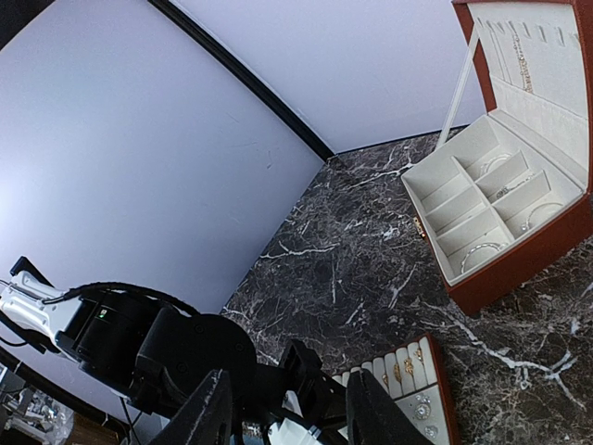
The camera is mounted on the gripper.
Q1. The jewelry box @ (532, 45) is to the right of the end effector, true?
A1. Yes.

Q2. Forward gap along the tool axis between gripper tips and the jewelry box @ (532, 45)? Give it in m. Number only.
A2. 0.207

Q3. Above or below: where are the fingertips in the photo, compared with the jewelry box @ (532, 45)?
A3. Below.

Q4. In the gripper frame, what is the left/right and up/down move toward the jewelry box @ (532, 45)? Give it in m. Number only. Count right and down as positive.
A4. (0.239, -0.153)

